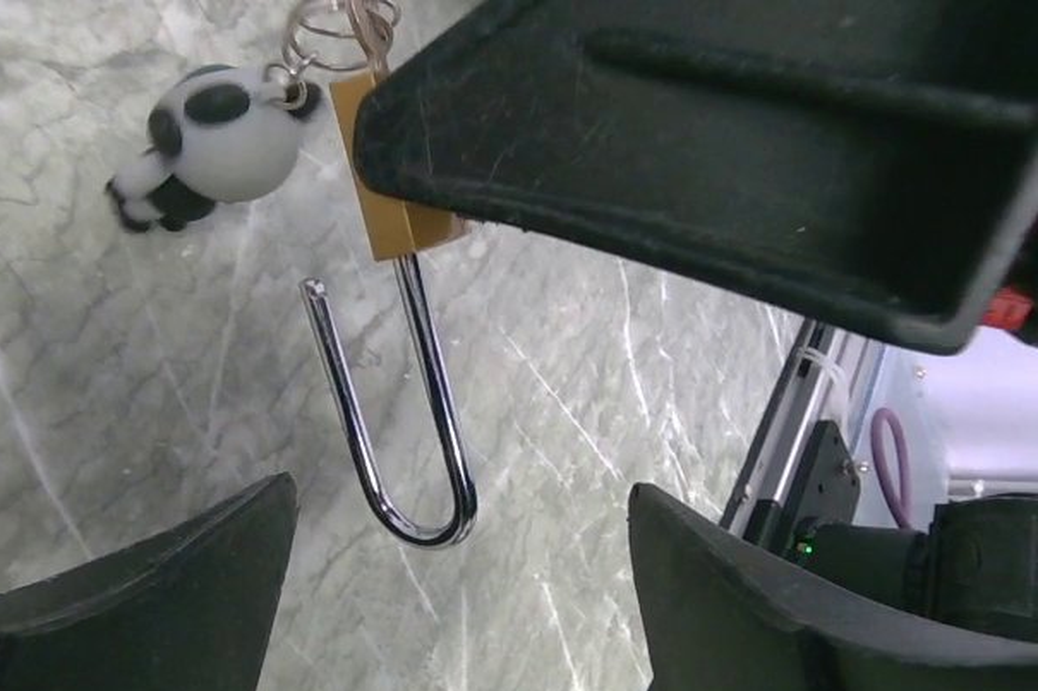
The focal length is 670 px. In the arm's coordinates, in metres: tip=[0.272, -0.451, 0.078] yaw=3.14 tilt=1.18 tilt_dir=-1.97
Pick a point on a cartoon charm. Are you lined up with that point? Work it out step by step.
Cartoon charm: at (223, 129)
Going straight down, the gripper lands at: (324, 498)
Offset right in the picture ~ -0.050 m
Offset up in the picture ~ 0.076 m
Picture right, in the arm's axes = (cos(yaw), sin(yaw)) = (cos(3.14), sin(3.14)) = (-1.000, 0.002)
Picture up, in the arm's axes = (-sin(yaw), cos(yaw)) = (-0.002, -1.000)
Move = offset right * picture right + offset up * picture up = -0.050 * (-1.000, 0.002) + 0.076 * (-0.002, -1.000) = (0.050, -0.076) m
Goal = tip + move = (0.272, -0.451) + (0.050, -0.076) = (0.322, -0.527) m
Length of the move = sqrt(0.050**2 + (-0.076)**2) = 0.091 m
Lined up (within 0.02 m)? 0.091 >= 0.02, so no
